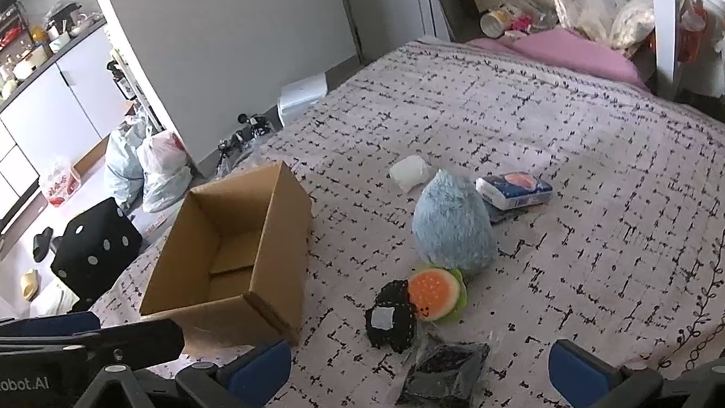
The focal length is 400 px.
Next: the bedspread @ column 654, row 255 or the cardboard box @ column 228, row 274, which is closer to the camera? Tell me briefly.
The bedspread, it seems.

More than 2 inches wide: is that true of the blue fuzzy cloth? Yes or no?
yes

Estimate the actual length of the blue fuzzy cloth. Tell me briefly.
Roughly 3.8 inches at its longest.

